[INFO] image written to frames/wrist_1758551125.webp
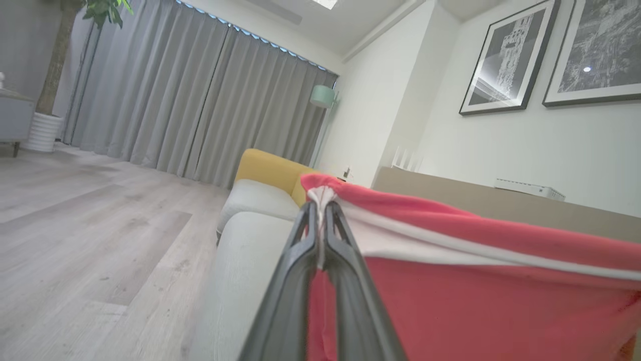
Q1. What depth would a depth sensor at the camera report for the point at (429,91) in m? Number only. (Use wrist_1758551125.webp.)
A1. 1.86

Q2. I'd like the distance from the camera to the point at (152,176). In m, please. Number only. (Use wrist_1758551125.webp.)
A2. 2.70

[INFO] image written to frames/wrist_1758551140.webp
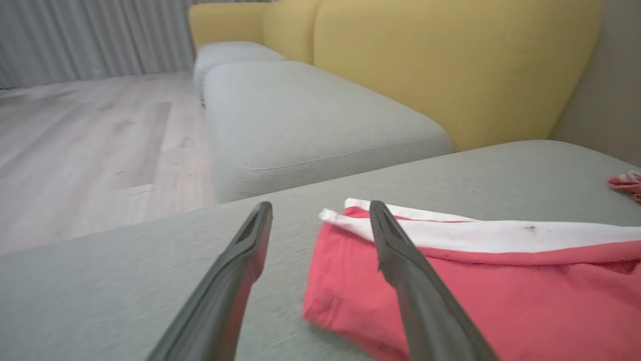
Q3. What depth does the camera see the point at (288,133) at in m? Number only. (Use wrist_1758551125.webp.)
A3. 3.53

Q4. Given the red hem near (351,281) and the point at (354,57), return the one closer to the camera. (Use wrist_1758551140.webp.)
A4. red hem near (351,281)

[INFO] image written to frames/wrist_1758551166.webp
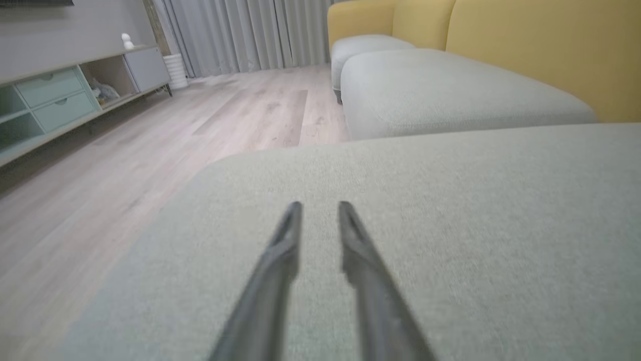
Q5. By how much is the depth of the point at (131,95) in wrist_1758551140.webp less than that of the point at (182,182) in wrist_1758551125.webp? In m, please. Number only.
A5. 0.83

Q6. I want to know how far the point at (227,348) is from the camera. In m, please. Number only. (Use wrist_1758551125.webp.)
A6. 0.49

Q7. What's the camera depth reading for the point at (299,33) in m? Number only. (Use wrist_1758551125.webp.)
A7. 3.30

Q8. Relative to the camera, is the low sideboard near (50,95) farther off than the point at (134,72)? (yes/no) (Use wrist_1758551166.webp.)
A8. No.

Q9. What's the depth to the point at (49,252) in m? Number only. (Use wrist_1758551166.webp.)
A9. 0.80

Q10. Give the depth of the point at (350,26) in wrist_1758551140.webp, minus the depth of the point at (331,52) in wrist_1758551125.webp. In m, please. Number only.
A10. -2.47

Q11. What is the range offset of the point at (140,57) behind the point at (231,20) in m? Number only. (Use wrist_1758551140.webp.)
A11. 0.46

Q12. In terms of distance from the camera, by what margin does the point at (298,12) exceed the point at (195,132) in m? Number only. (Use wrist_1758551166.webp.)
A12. 1.43

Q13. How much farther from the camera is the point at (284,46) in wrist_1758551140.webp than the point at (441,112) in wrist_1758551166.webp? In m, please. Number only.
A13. 1.16

